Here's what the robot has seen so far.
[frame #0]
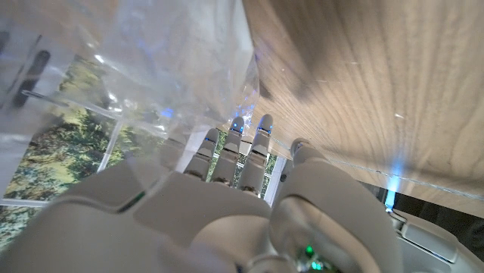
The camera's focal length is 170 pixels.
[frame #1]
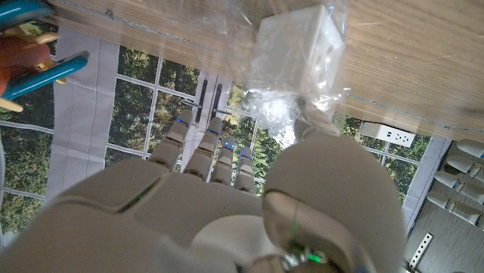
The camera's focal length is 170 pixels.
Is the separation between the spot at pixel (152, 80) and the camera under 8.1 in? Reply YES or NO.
NO
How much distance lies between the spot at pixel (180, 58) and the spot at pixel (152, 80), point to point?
5.7 in
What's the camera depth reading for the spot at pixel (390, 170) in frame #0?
11.3 in
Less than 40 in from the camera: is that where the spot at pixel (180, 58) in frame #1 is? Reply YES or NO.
YES
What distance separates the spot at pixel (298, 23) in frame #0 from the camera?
3.5 in
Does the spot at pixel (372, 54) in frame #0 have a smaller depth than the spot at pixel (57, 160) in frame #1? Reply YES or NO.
YES
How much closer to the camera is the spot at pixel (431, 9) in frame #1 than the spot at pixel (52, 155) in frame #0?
9.7 in
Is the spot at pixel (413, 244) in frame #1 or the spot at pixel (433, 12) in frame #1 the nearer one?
the spot at pixel (433, 12) in frame #1
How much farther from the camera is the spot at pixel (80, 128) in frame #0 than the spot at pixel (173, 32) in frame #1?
4.6 in
